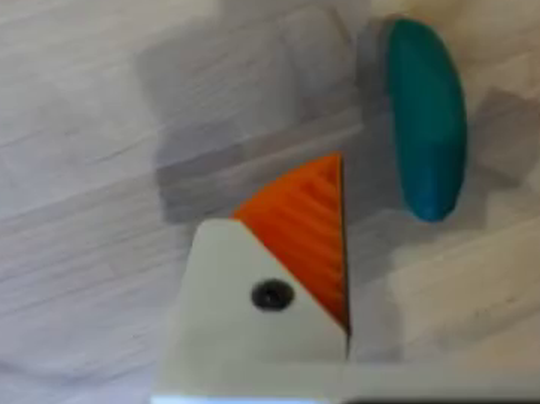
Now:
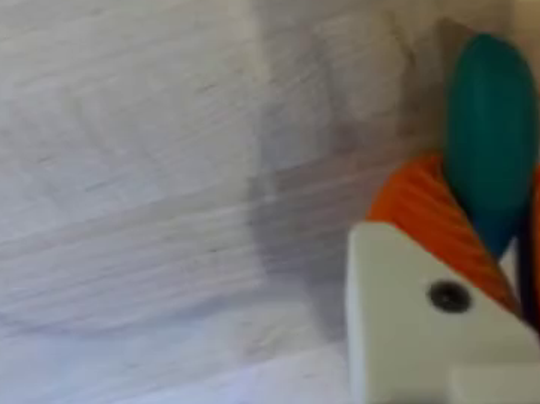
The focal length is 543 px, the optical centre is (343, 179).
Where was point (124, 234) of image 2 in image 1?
[132, 199]
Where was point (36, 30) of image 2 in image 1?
[69, 26]
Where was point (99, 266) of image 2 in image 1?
[109, 230]
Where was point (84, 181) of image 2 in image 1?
[100, 151]
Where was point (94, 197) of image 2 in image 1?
[108, 165]
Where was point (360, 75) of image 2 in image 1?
[314, 56]
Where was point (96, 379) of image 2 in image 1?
[102, 349]
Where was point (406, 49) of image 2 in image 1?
[346, 36]
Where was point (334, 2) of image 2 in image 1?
[291, 1]
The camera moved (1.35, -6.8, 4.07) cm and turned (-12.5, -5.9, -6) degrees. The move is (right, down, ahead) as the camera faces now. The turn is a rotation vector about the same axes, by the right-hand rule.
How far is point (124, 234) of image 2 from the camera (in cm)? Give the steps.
Same point in image 1: (132, 199)
Lens distortion: small
Corrected for the turn = (132, 199) rotated by (12.5, 5.9, 6) degrees = (196, 62)
Parallax in y = 62 - 234 = -172 px
Pixels from centre = 62 - 179 = -117 px
Depth = (focal length · move down - pixels from centre · move ahead) / parallax = (543 · (-6.8) - (-117) · 4.07) / (-172) = (-3692.4 - (-476.19)) / (-172) = -3216.21 / (-172) = 18.7 cm
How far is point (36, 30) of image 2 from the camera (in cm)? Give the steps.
Same point in image 1: (69, 26)
Lens distortion: small
Corrected for the turn = (69, 26) rotated by (12.5, 5.9, 6) degrees = (138, -129)
Parallax in y = -129 - 30 = -159 px
Pixels from centre = -129 - 179 = -308 px
Depth = (focal length · move down - pixels from centre · move ahead) / parallax = (543 · (-6.8) - (-308) · 4.07) / (-159) = (-3692.4 - (-1253.56)) / (-159) = -2438.84 / (-159) = 15.3 cm
